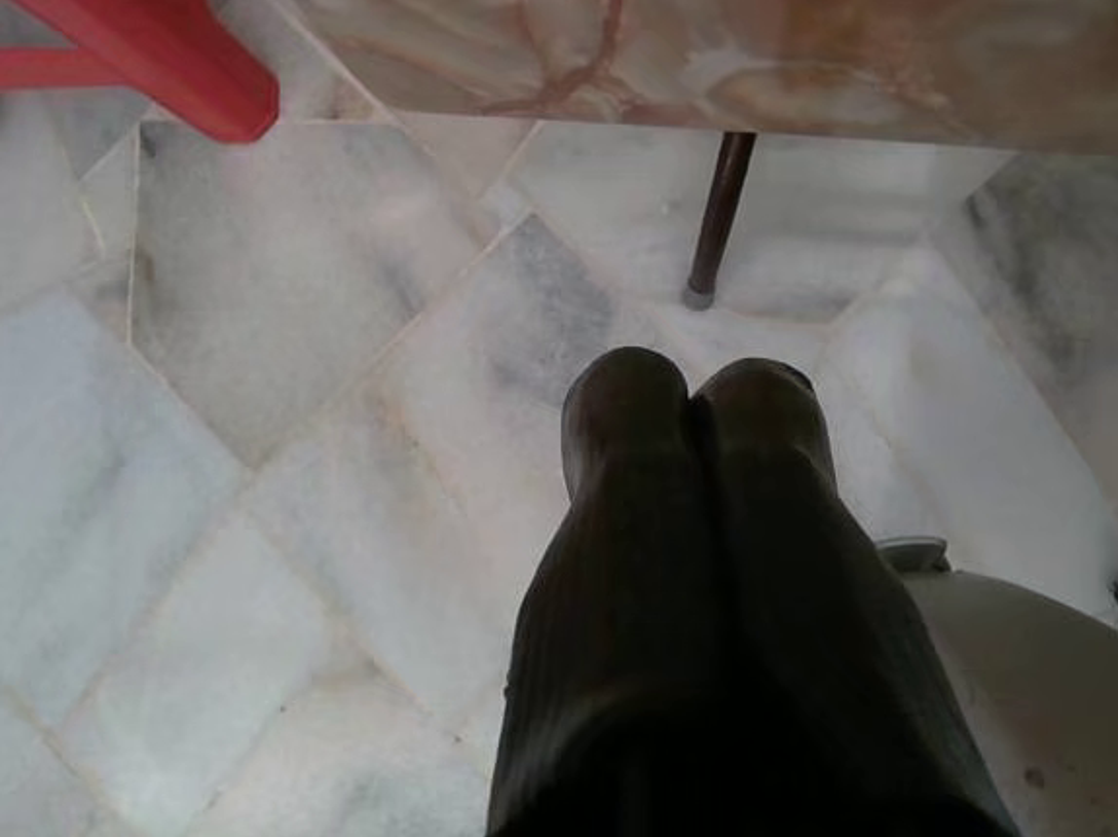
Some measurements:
1. Teleop here, how wide is the white marble tiles seen at (293, 298) so I can set the jaws? [centimetres] Tell me briefly.
29.7 cm wide.
2. Is the white marble tiles seen at (293, 298) or is the dark board leg seen at (719, 218) the farther one from the camera? Answer in a sentence.
I'd go with the white marble tiles.
3. How far is the white marble tiles seen at (293, 298) from the dark board leg seen at (719, 218)? [centimetres] Tell me briefly.
Straight line: 39.0 cm.
